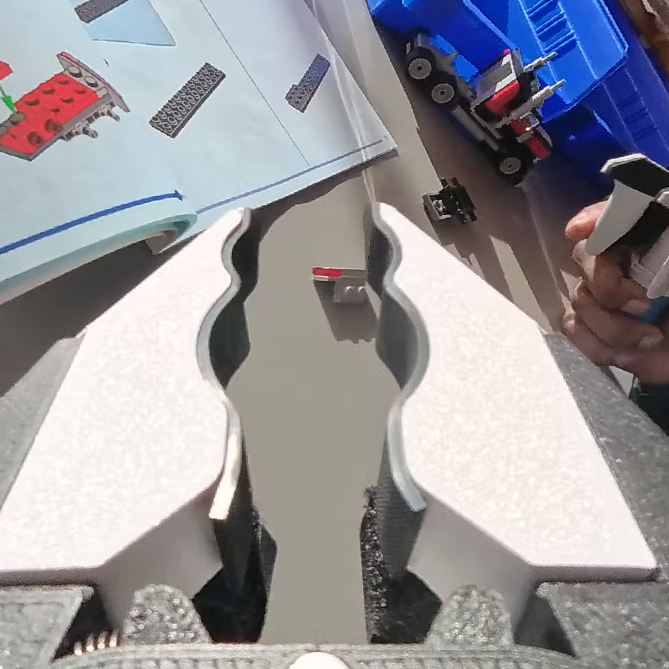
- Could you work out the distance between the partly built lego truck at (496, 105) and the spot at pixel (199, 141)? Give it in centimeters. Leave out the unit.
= 26.2
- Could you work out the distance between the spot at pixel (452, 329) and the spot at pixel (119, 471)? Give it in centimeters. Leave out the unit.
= 5.2
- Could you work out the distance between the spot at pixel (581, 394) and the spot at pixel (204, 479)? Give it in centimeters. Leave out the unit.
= 5.1
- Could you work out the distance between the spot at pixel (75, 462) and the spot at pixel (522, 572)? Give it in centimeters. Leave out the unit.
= 5.2
